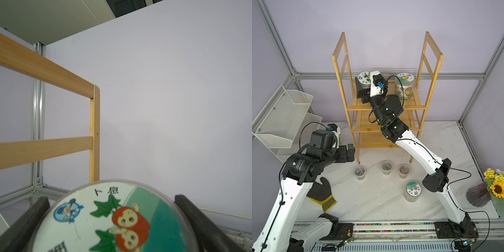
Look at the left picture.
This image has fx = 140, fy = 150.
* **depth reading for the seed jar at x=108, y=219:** 7.6 centimetres
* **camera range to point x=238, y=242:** 31.5 centimetres
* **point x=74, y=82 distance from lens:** 18.2 centimetres
